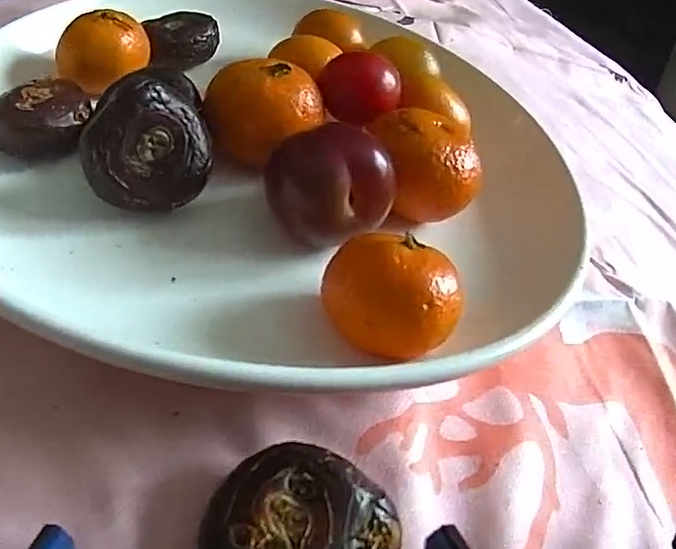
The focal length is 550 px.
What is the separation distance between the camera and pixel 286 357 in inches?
5.81

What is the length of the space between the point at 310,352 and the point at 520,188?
0.126 m

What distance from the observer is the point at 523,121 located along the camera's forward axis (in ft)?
0.800

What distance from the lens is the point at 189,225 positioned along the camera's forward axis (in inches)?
6.92

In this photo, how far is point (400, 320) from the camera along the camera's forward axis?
13.5cm

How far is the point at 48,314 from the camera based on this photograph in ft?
0.345

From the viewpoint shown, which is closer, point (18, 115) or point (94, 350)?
point (94, 350)

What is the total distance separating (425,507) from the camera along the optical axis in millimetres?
136

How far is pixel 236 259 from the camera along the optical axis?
171 mm

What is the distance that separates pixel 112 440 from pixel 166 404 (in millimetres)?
18

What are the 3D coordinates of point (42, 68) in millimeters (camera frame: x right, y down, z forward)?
(-127, -100, 214)

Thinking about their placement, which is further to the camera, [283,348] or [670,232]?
[670,232]

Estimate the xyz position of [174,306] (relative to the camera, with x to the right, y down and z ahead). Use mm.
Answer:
(-46, 9, 151)

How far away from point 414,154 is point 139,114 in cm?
8.9

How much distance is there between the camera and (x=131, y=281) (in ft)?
0.504

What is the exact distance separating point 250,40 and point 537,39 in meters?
0.297

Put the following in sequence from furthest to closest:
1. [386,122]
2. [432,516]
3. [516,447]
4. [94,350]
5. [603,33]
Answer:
[603,33], [386,122], [516,447], [432,516], [94,350]

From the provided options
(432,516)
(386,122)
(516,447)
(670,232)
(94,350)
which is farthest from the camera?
(670,232)

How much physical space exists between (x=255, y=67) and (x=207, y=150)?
0.039 meters

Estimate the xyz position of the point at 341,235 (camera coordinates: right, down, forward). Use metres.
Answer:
(0.001, -0.012, 0.169)

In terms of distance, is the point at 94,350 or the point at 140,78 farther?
the point at 140,78

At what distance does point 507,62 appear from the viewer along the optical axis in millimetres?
375

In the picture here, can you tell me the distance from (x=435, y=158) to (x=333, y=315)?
2.91 inches
